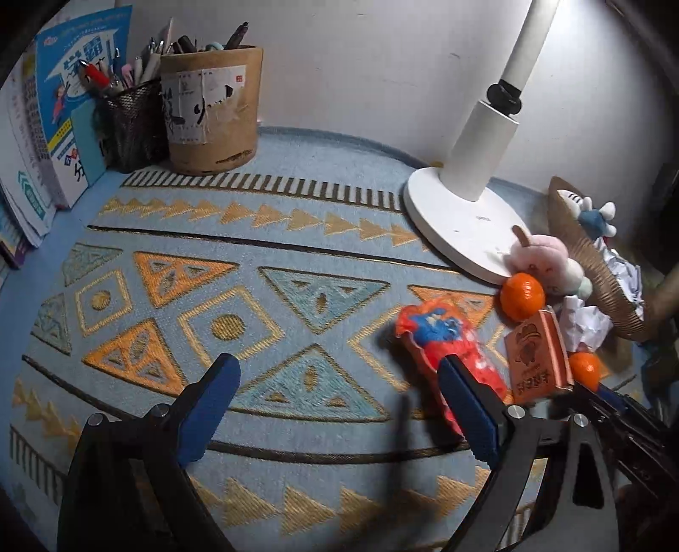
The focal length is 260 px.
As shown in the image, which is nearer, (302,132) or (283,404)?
(283,404)

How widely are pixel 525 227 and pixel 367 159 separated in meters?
0.201

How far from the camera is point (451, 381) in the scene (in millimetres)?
96

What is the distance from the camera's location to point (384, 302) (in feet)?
0.542

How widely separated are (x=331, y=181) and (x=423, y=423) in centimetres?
21.1

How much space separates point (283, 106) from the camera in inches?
9.48

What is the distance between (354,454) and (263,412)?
4.9 centimetres

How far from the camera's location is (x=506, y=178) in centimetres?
29.1

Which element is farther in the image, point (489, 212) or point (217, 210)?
point (489, 212)

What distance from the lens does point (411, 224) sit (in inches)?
8.54

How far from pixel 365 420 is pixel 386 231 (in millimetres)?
143

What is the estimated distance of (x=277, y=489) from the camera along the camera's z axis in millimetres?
92

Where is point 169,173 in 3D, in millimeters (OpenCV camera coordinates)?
(-169, -111, 209)

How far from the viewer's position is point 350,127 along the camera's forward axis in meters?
0.263

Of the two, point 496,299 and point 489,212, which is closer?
point 496,299

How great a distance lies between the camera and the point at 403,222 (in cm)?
21.7

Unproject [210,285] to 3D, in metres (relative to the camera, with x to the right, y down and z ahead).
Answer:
(-0.079, 0.002, 0.149)

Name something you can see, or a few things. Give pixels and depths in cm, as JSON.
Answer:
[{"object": "red packet", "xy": [433, 352], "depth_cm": 12.5}]
